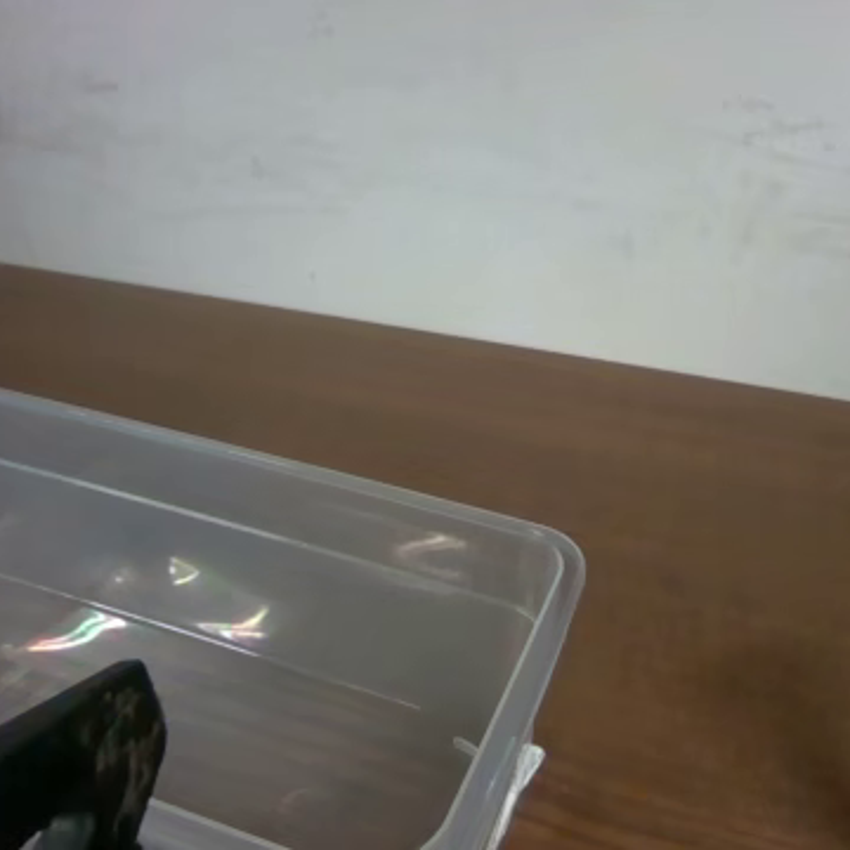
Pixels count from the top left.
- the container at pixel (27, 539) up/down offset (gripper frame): 11.2 cm down.
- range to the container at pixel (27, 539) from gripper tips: 32.0 cm.
